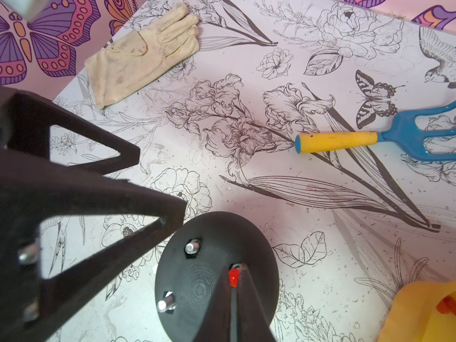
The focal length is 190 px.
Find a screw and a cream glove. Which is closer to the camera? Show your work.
Screw: at (192, 247), depth ≈ 14.8 cm
Cream glove: at (126, 65), depth ≈ 38.4 cm
Comparison: 14.8 < 38.4
Answer: screw
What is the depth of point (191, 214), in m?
0.278
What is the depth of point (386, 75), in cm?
29.6
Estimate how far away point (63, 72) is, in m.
0.444
